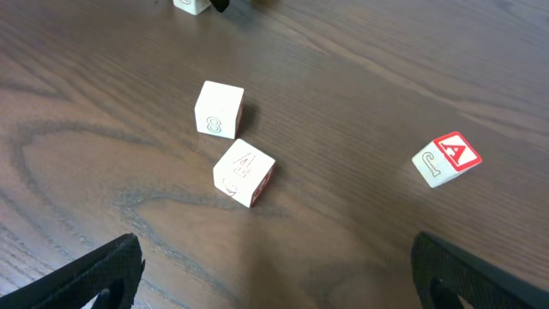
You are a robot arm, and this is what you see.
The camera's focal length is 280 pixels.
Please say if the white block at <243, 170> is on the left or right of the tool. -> left
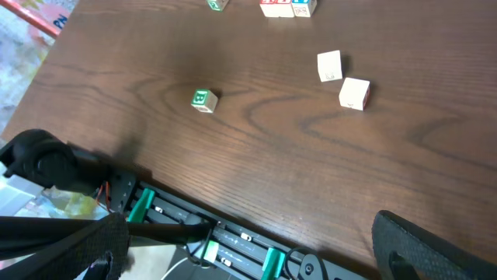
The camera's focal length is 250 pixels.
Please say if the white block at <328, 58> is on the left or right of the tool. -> right
